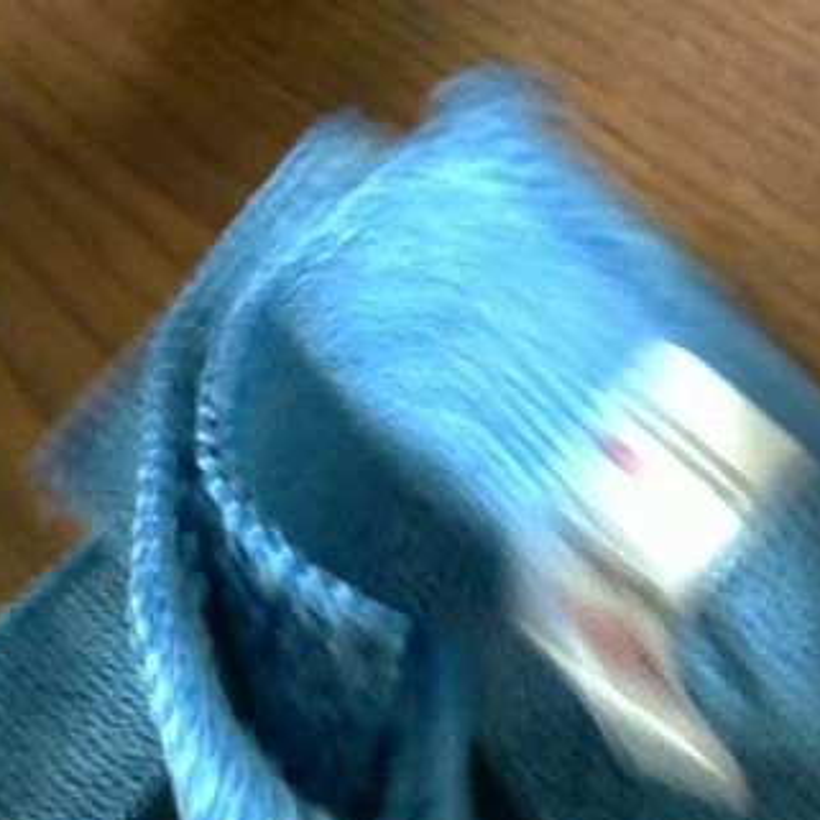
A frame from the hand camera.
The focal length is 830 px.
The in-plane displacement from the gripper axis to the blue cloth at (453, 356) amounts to 2.0 cm right and 3.0 cm up.
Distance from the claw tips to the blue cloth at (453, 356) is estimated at 6.8 cm.
